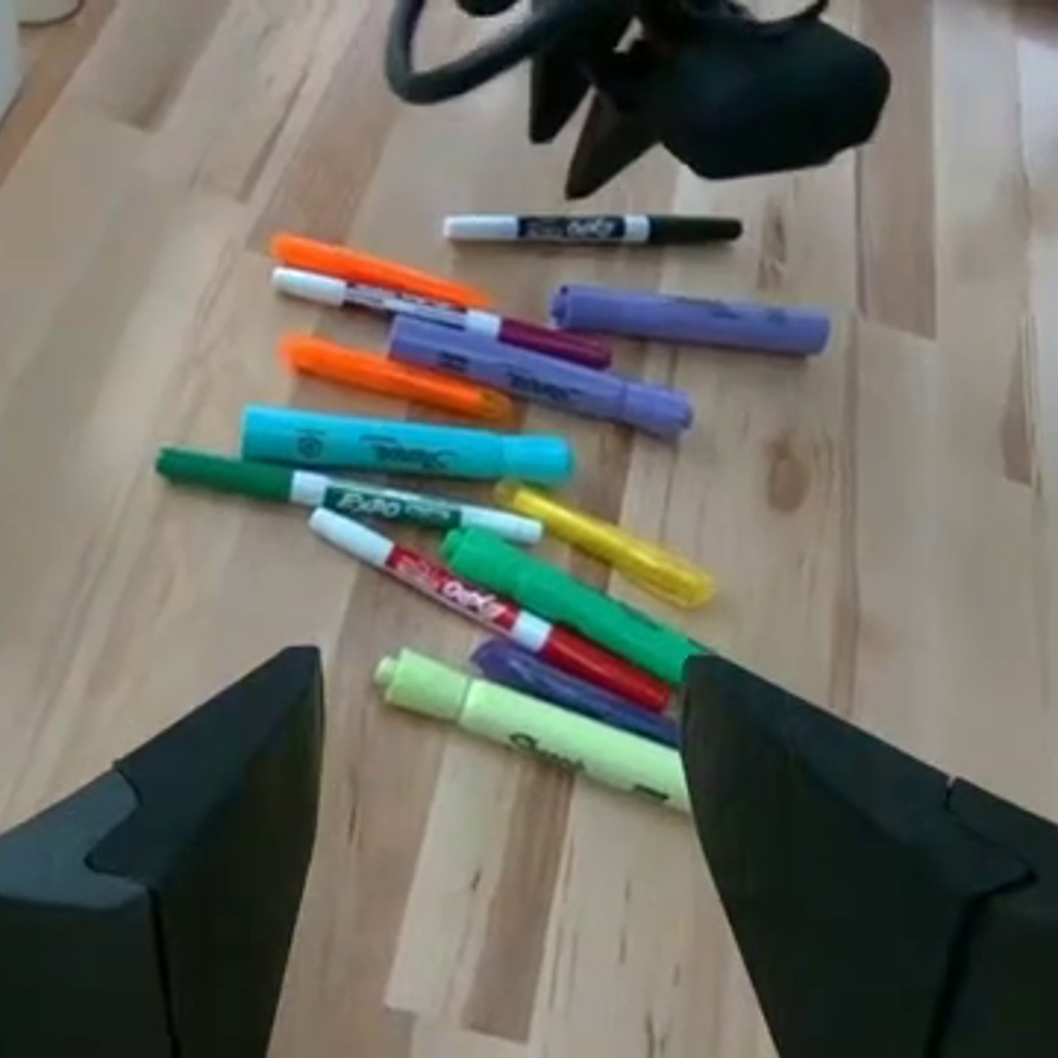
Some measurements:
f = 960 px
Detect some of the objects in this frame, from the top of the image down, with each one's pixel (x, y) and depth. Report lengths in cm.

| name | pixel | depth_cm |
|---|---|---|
| orange highlighter | [295, 251] | 37.8 |
| purple highlighter | [780, 330] | 39.8 |
| orange highlighter | [310, 354] | 35.8 |
| purple highlighter | [589, 392] | 36.8 |
| green dry-erase marker | [277, 483] | 33.3 |
| yellow highlighter | [656, 568] | 34.6 |
| green highlighter | [553, 595] | 32.8 |
| red dry-erase marker | [568, 650] | 32.4 |
| purple highlighter | [498, 659] | 32.1 |
| light green highlighter | [409, 680] | 30.5 |

